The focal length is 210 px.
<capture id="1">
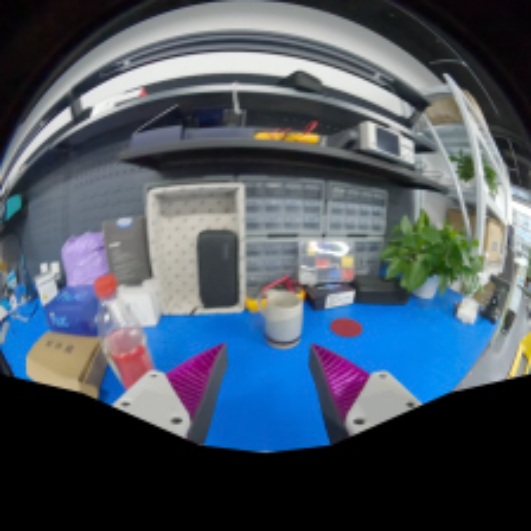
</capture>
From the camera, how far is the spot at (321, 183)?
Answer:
About 60.8 cm
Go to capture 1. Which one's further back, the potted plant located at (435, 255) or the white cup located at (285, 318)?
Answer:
The potted plant
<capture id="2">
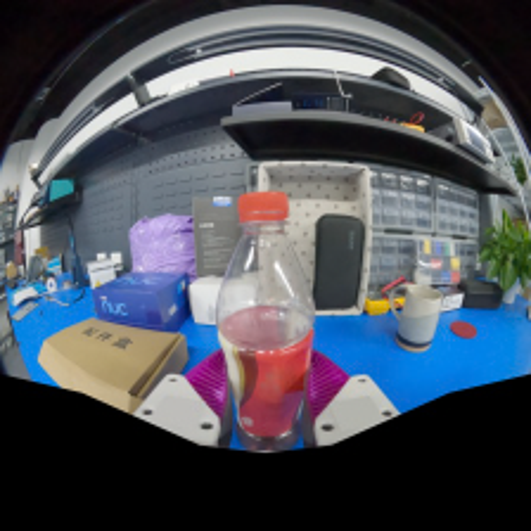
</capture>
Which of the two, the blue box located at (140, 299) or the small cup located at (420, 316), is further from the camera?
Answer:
The blue box
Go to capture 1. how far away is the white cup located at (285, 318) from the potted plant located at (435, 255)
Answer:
About 53.7 cm
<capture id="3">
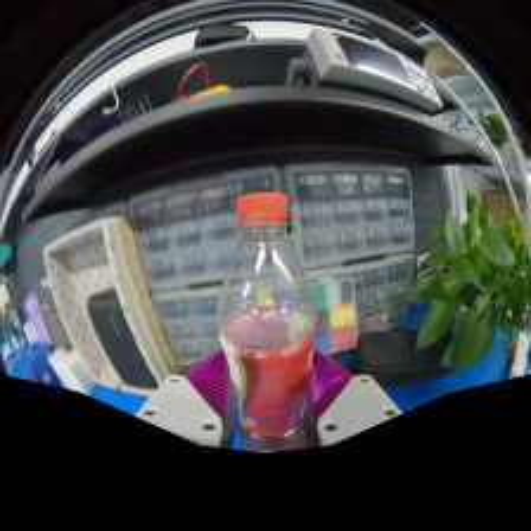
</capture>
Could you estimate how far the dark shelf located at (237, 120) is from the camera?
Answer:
About 21.7 cm
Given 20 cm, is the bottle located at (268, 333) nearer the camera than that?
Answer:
Yes
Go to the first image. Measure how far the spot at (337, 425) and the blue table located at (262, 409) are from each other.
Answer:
About 26.9 cm
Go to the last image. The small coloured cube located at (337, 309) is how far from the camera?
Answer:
About 33.1 cm
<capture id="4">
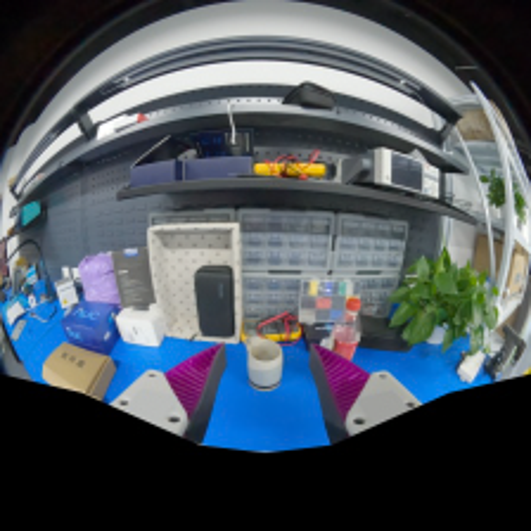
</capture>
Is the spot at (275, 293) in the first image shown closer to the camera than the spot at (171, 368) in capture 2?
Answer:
No
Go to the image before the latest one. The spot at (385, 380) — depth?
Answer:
About 25.6 cm
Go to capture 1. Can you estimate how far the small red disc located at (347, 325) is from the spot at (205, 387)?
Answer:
About 48.9 cm
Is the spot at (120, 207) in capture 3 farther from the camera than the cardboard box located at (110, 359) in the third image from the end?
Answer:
Yes
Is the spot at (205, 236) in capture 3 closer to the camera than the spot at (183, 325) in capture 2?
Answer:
Yes
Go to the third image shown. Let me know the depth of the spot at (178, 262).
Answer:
About 34.4 cm
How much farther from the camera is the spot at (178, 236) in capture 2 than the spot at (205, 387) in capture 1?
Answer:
41.4 cm
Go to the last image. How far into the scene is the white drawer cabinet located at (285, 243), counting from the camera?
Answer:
About 59.2 cm
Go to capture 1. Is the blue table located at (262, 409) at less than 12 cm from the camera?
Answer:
No
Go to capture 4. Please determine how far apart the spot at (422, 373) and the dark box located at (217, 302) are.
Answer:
About 64.3 cm
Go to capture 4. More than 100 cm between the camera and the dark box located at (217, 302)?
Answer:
No
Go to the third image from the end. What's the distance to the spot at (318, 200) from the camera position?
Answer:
About 48.4 cm
